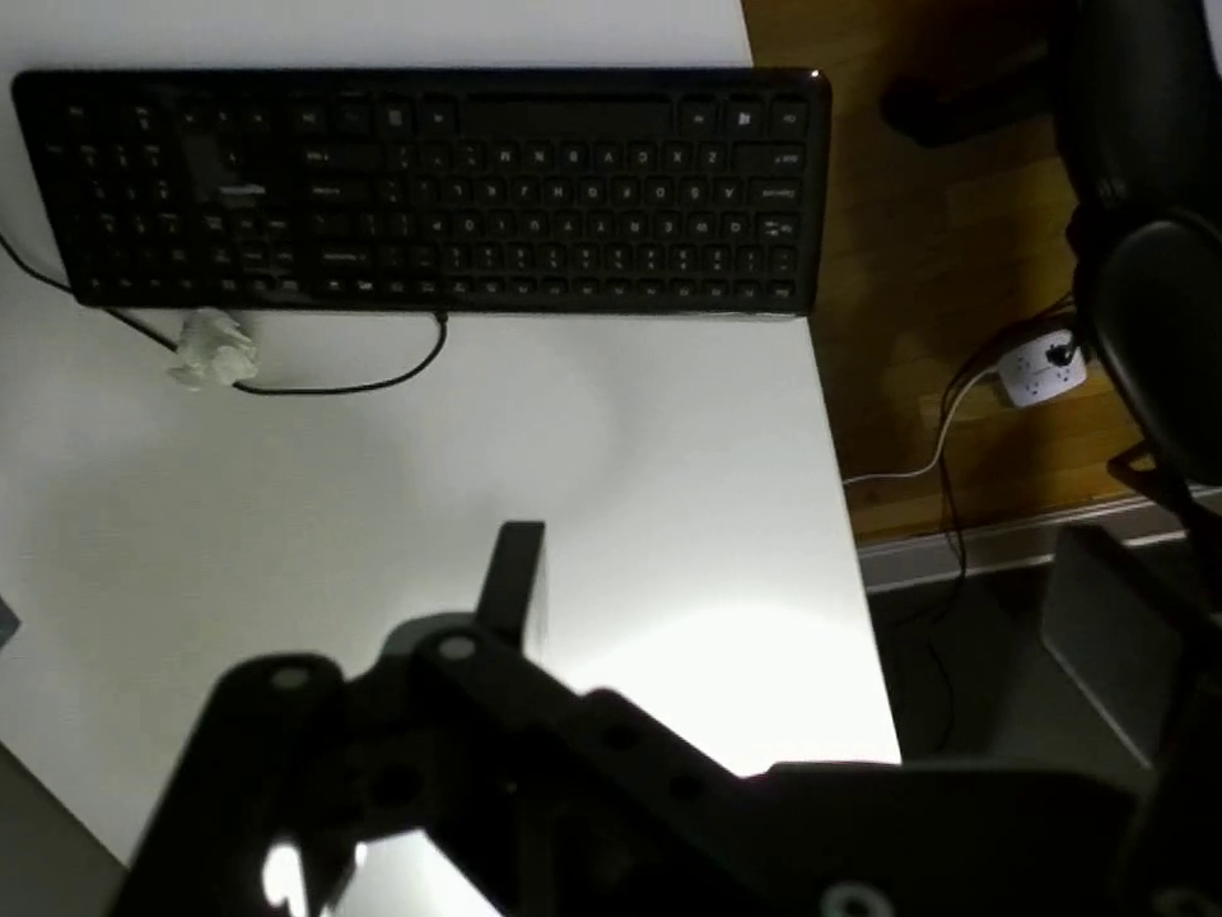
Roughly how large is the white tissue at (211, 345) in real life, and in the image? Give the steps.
True size ≈ 4.6 cm
Opposite edges: (209, 308), (214, 383)
Size in pixels = √((214 − 209)² + (383 − 308)²) = 75 px
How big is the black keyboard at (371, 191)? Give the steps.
True size ≈ 44.9 cm
Opposite edges: (42, 191), (824, 191)
Size in pixels = 824 − 42 = 782 px
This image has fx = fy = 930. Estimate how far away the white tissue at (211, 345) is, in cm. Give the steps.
Distance = focal length × true size / size in pixels = 930 × 4.6 / 75 = 57.0 cm
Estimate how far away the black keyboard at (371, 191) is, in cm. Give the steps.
Distance = focal length × true size / size in pixels = 930 × 44.9 / 782 = 53.4 cm
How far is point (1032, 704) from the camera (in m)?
1.226
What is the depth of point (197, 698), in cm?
82.5
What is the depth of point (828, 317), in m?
1.387
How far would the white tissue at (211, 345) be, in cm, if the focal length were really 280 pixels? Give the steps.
Distance = focal length × true size / size in pixels = 280 × 4.6 / 75 = 17.2 cm
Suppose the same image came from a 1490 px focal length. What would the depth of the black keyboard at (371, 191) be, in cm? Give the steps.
Distance = focal length × true size / size in pixels = 1490 × 44.9 / 782 = 85.6 cm
